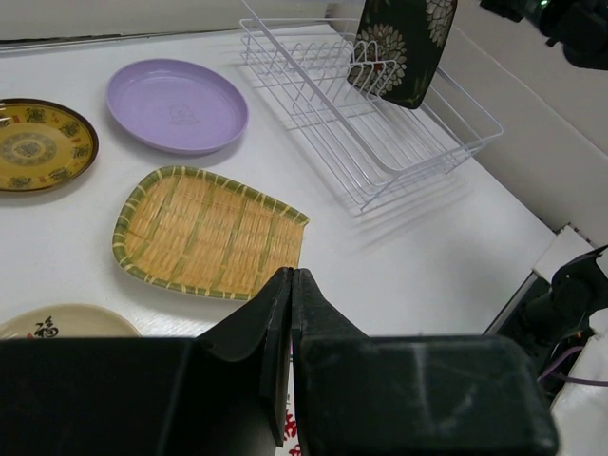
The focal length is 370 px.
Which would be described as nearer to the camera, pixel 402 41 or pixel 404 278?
pixel 404 278

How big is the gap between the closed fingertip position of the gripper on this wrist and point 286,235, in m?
0.318

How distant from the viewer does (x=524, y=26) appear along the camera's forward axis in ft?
2.168

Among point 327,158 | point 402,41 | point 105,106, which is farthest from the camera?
point 402,41

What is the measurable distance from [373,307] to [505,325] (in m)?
0.209

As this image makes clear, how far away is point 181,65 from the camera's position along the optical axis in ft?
1.924

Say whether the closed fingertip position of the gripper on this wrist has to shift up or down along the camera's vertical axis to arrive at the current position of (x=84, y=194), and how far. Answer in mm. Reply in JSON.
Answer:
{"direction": "up", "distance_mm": 62}

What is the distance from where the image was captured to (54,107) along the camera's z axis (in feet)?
1.530

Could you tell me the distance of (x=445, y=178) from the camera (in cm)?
69.2

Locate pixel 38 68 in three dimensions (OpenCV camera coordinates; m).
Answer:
(-0.375, -0.230, 0.513)

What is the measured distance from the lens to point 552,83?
0.663 metres

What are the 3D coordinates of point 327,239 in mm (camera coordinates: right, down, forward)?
(28, 9, 516)

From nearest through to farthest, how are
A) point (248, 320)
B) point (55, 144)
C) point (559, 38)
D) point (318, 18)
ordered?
point (248, 320)
point (559, 38)
point (55, 144)
point (318, 18)

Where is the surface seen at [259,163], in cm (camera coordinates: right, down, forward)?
(-7.0, -10.3, 55.3)

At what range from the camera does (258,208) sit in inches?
18.66

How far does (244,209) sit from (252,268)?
8.2cm

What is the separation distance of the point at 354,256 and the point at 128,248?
0.932 feet

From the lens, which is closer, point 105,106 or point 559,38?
point 559,38

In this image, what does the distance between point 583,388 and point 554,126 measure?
455 millimetres

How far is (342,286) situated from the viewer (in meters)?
0.481

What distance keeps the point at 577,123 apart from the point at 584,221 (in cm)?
18.9

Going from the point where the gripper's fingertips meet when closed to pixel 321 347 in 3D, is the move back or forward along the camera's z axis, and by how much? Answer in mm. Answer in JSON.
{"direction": "back", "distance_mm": 116}

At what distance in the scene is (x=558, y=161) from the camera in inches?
27.70

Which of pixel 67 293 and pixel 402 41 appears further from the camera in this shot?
pixel 402 41

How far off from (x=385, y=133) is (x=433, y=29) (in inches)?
7.35

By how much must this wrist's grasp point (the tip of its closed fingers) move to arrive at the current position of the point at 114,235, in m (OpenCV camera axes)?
(-0.192, -0.014, 0.230)

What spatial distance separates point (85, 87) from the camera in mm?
522
